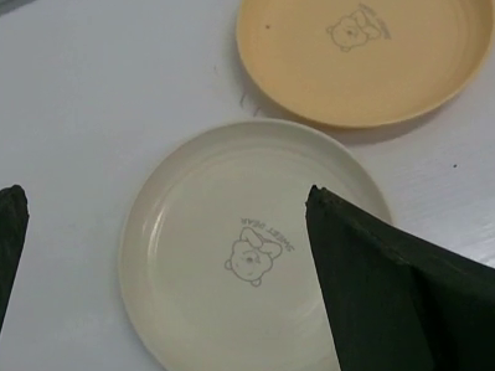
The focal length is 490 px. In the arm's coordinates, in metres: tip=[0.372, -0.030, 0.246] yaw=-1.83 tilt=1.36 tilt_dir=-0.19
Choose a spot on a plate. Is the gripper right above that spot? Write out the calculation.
Plate: at (222, 297)
Going straight down, the gripper lands at: (269, 306)
Error right in the image ≈ -0.033 m
Error up in the image ≈ 0.009 m
Image right, in the arm's axes = (cos(yaw), sin(yaw)) = (cos(-1.83), sin(-1.83)) = (-0.256, -0.967)
Image up, in the arm's axes = (-sin(yaw), cos(yaw)) = (0.967, -0.256)
Move = error right × image right + error up × image up = -0.033 × (-0.256, -0.967) + 0.009 × (0.967, -0.256) = (0.017, 0.030) m
New position = tip + move = (0.372, -0.030) + (0.017, 0.030) = (0.389, 0.000) m
Length of the move = √(0.017² + 0.030²) = 0.034 m
Lined up (within 0.02 m)? 0.034 ≥ 0.02, so no
